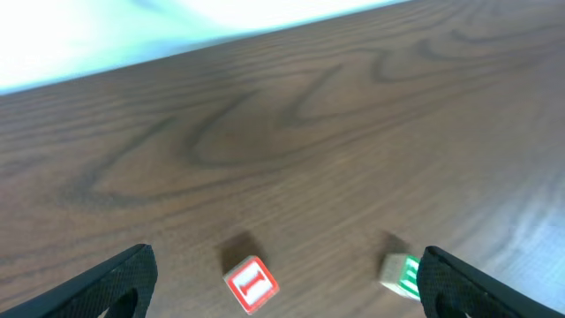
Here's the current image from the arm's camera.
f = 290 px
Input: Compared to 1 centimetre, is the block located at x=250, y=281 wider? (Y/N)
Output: Y
